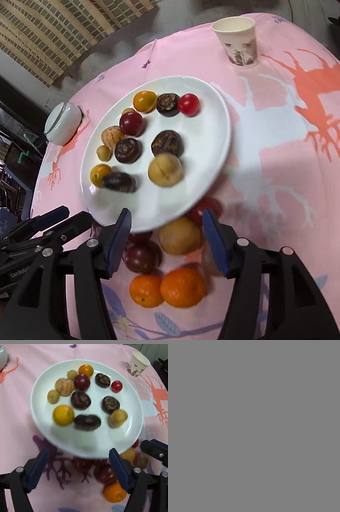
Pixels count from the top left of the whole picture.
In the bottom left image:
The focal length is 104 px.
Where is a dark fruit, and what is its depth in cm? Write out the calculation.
Pixel: (87, 422)
Opposite edges: (74, 422), (101, 422)
Size in pixels = 101 - 74 = 27 px
Real size ~ 4.9 cm
Depth = focal length * real size / size in pixels = 104 * 4.9 / 27 = 18.9 cm
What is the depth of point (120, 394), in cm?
26.0
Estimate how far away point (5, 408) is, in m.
0.194
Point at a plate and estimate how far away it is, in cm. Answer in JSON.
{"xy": [127, 436], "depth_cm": 20.2}
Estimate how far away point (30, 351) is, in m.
0.268
